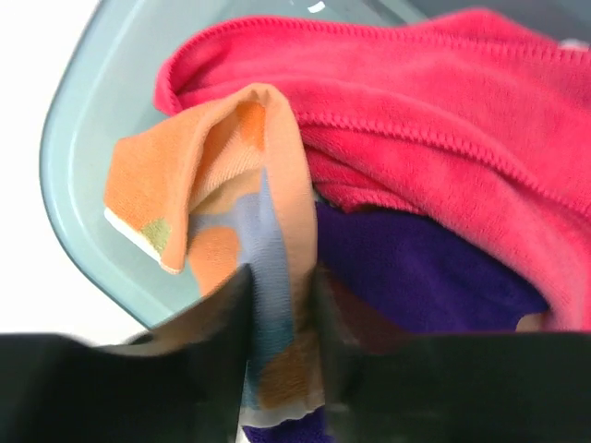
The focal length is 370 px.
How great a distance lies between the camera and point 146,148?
0.198 metres

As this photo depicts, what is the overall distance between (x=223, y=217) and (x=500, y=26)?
17.2 cm

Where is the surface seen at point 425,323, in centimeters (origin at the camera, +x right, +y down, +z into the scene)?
(6.1, 4.7, 17.3)

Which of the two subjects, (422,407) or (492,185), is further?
(492,185)

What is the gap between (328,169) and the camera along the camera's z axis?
0.177 metres

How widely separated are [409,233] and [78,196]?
0.589 feet

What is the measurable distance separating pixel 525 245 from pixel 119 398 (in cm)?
17.4

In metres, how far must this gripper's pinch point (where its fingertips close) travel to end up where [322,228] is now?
0.037

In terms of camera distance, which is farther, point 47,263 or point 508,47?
point 47,263

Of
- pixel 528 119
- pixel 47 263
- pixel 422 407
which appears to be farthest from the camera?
pixel 47 263

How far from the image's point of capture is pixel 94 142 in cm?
20.5

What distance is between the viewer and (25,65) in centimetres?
27.6

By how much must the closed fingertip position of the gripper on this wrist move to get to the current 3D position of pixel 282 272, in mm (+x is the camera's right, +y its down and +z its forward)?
(0, -2, -17)

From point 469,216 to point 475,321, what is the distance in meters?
0.059

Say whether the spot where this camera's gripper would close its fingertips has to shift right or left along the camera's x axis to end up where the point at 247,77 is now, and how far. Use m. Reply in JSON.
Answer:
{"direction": "left", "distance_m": 0.022}

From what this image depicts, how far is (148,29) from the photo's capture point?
204 mm

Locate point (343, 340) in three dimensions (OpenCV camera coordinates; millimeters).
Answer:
(9, 23, 74)

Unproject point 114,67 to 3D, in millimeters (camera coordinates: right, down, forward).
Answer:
(-101, -86, 198)

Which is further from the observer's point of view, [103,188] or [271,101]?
[103,188]

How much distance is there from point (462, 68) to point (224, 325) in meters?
0.166

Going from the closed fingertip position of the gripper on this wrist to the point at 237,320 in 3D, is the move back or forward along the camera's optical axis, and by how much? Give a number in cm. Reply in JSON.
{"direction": "back", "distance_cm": 5.2}

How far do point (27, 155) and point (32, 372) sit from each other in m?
0.309

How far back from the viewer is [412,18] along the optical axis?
0.851 feet

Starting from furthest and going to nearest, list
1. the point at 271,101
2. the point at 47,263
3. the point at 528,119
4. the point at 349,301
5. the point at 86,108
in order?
the point at 47,263
the point at 86,108
the point at 528,119
the point at 271,101
the point at 349,301

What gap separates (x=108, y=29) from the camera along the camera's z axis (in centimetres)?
18.9

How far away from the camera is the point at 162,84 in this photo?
0.194 metres

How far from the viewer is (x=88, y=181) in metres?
0.206
